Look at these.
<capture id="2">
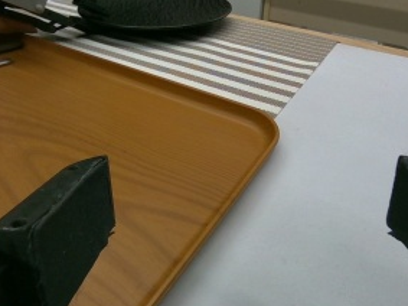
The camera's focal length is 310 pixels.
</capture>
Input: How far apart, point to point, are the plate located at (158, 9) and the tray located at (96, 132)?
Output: Approx. 12 in.
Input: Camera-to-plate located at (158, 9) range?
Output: Approx. 18 in.
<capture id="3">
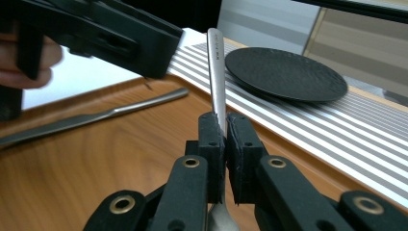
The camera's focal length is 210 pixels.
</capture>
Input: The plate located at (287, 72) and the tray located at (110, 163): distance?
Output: Approx. 13 in.
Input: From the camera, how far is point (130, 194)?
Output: Approx. 2 in.
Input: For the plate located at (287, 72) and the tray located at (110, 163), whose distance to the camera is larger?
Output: The plate.
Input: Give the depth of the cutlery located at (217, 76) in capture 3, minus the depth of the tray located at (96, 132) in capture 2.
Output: -4 in.
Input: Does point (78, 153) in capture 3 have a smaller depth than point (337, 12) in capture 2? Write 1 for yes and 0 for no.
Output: 1
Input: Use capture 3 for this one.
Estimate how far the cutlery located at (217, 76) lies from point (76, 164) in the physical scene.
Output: Approx. 6 in.
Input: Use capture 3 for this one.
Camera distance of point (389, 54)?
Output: Approx. 43 in.
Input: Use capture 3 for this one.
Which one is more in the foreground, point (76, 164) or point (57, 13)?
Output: Point (57, 13).
